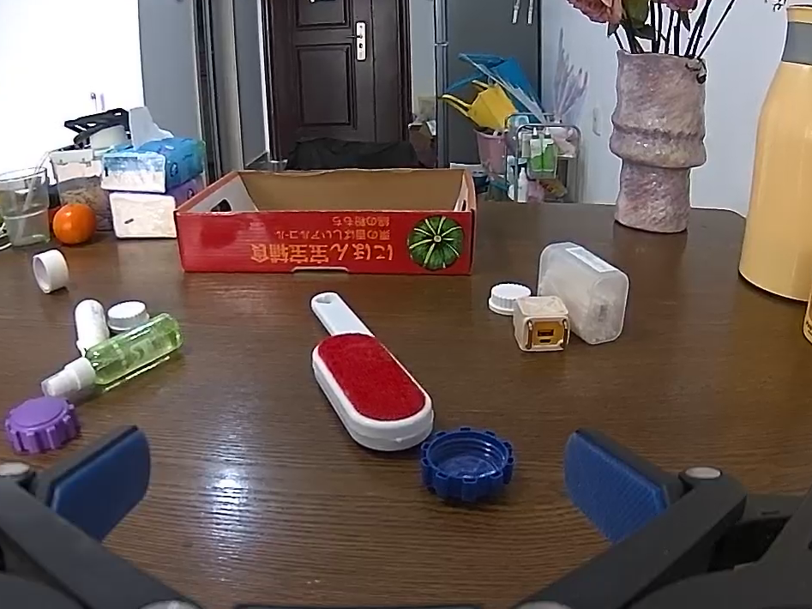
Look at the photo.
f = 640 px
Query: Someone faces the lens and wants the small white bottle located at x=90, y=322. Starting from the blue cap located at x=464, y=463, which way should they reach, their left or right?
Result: Right.
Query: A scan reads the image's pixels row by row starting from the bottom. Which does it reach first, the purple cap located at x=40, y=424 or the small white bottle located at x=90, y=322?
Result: The purple cap.
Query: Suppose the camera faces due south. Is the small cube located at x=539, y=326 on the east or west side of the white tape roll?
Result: West.
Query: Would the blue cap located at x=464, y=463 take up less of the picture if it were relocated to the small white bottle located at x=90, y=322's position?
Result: Yes.
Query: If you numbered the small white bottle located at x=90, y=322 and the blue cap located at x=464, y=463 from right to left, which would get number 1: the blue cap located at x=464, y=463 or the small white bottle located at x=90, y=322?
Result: The blue cap.
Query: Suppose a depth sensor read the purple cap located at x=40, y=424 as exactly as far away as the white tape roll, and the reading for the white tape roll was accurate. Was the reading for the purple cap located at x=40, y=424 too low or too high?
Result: Too high.
